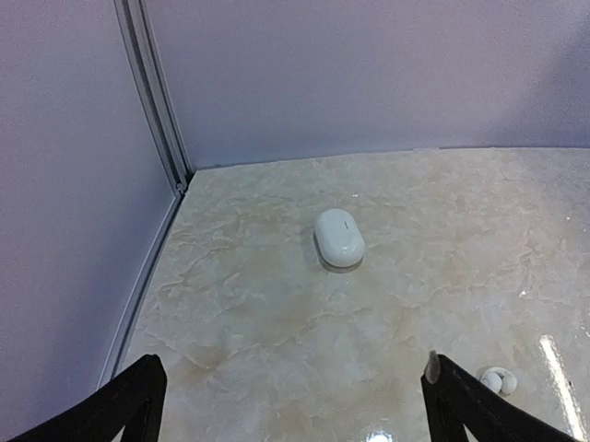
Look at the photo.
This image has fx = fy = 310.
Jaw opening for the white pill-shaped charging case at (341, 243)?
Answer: 38 mm
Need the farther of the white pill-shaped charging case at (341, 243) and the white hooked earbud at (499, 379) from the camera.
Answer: the white pill-shaped charging case
